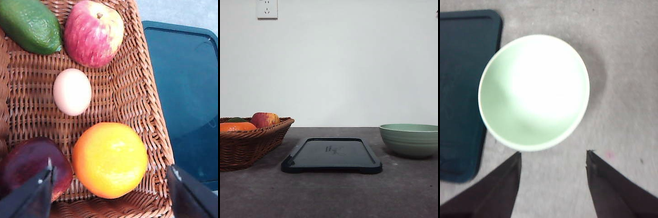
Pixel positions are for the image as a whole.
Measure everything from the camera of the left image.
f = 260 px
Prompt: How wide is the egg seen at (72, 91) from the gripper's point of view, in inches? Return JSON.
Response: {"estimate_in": 1.7}

